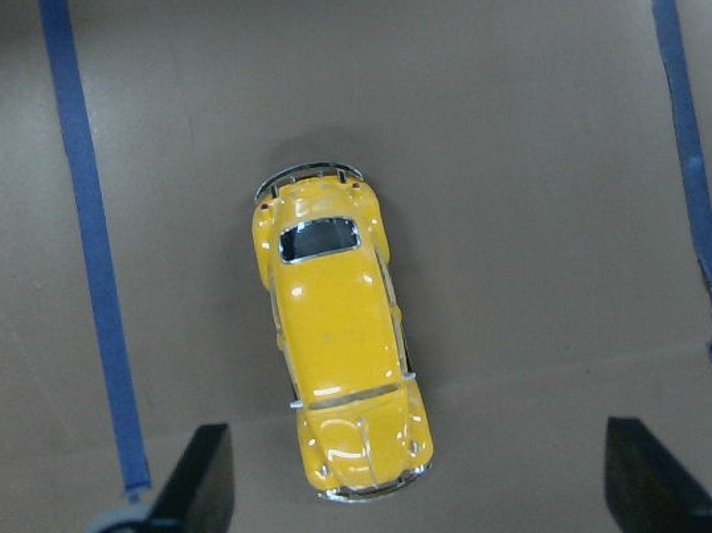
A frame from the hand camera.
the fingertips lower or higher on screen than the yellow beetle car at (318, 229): Lower.
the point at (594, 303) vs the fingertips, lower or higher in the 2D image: Higher.
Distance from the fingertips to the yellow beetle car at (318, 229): 7.9 cm.
